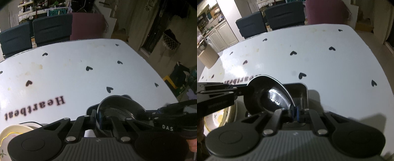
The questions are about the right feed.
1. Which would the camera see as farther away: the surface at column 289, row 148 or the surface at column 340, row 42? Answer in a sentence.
When the surface at column 289, row 148 and the surface at column 340, row 42 are compared by camera distance, the farther is the surface at column 340, row 42.
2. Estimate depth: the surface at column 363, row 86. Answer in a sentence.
Judging by eye, the surface at column 363, row 86 is 0.227 m from the camera.
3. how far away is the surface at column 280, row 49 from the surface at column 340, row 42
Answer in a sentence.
From the surface at column 340, row 42 to the surface at column 280, row 49 it is 0.262 m.
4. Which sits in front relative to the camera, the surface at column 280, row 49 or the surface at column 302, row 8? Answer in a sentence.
The nearer to the camera, of the surface at column 280, row 49 and the surface at column 302, row 8, is the surface at column 280, row 49.
